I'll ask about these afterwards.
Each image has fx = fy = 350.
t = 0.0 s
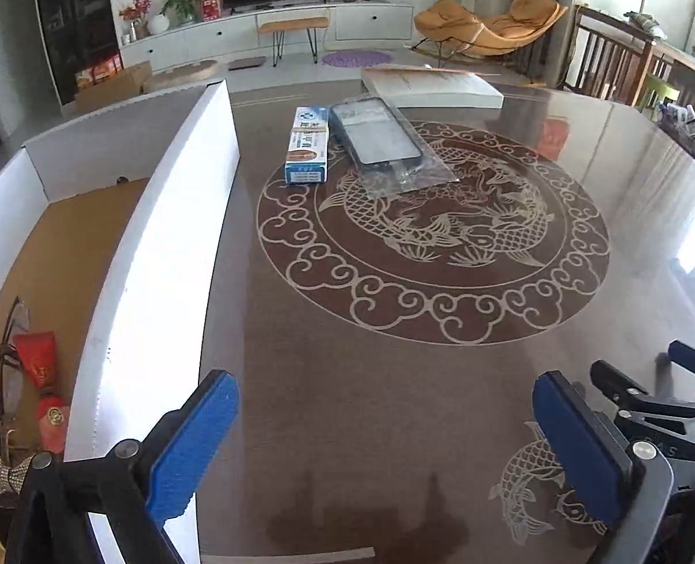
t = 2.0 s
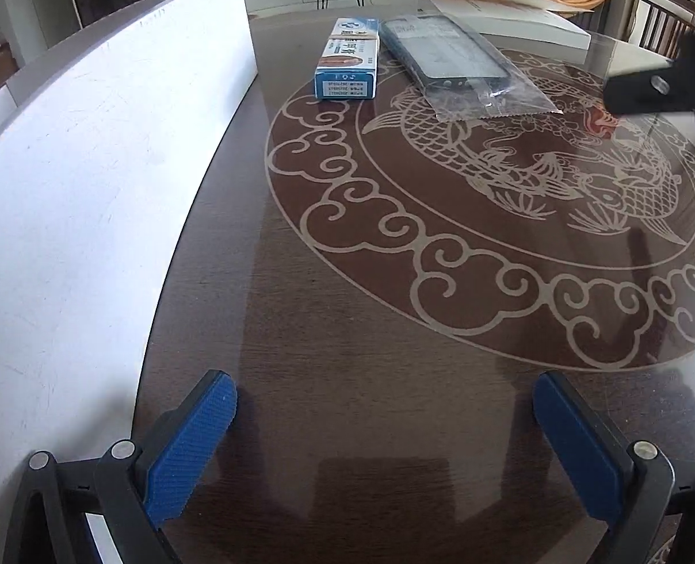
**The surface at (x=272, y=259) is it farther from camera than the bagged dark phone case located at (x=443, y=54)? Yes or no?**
no

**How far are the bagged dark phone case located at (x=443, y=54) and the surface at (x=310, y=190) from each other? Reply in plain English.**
I'd say 18.3 centimetres.

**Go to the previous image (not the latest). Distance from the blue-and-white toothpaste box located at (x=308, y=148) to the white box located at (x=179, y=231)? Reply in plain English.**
Just about 19.1 centimetres.

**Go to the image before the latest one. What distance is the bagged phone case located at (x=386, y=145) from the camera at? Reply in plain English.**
It's roughly 37.5 centimetres from the lens.

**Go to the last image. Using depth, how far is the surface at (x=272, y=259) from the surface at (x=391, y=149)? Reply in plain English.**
I'd say 9.2 centimetres.

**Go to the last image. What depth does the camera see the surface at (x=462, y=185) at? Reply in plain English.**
About 16.7 centimetres.

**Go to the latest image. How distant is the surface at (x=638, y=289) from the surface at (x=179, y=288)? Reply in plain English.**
It comes to 21.1 centimetres.

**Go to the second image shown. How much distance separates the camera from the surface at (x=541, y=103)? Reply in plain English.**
About 20.5 centimetres.

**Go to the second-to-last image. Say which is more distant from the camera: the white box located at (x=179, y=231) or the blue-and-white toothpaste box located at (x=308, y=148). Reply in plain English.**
I'd go with the blue-and-white toothpaste box.

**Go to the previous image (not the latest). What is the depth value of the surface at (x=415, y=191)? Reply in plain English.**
About 34.0 centimetres from the camera.

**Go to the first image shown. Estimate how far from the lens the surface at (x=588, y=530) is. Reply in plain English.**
Depth: 13.9 centimetres.

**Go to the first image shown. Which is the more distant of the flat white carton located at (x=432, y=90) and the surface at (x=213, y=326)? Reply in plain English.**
The flat white carton located at (x=432, y=90).

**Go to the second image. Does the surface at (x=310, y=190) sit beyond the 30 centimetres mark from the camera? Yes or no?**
no

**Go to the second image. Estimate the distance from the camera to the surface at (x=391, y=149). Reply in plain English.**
The depth is 18.7 centimetres.

